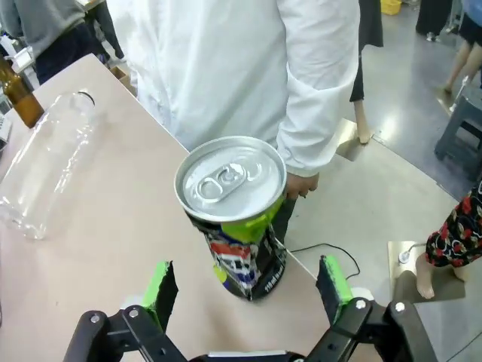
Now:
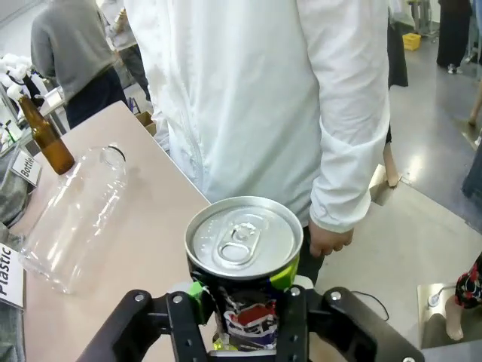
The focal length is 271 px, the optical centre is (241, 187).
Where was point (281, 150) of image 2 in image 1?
[247, 93]
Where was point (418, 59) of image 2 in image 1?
[396, 24]
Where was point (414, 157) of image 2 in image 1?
[387, 117]
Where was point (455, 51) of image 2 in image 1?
[435, 20]
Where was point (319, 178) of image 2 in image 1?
[285, 121]
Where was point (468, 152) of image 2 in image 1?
[442, 117]
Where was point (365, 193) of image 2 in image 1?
[330, 139]
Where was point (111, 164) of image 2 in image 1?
[81, 110]
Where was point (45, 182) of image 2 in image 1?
[16, 136]
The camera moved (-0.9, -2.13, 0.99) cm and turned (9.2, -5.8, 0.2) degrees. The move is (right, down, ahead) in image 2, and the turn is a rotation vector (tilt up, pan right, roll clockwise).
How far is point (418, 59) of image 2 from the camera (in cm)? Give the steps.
Match in image 1: (396, 24)
Lens distortion: too large to triangulate
Depth by eye ≈ 256.3 cm
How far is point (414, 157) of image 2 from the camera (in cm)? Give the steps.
Match in image 1: (387, 117)
Lens distortion: too large to triangulate
Depth by eye ≈ 146.0 cm
